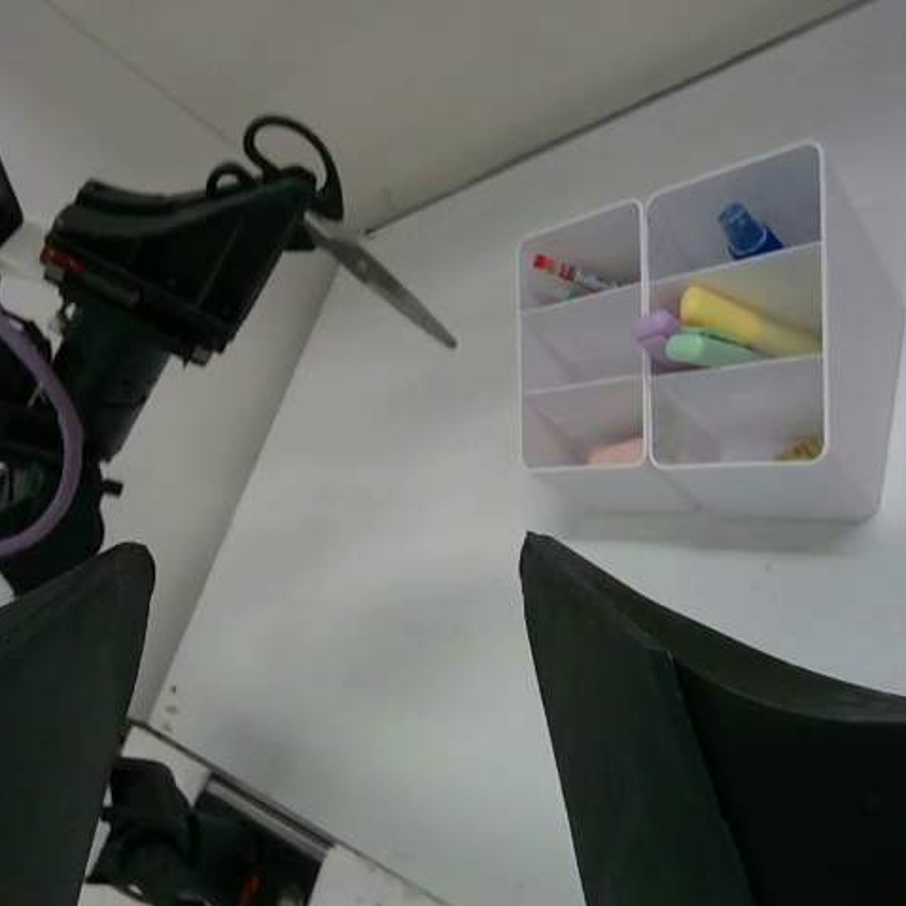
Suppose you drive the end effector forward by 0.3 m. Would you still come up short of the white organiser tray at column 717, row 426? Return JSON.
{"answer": false}
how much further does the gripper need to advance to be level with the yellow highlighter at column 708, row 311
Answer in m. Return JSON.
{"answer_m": 0.237}
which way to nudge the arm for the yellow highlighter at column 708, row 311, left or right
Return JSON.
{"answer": "right"}
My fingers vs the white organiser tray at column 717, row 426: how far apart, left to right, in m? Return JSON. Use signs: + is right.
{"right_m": 0.218}
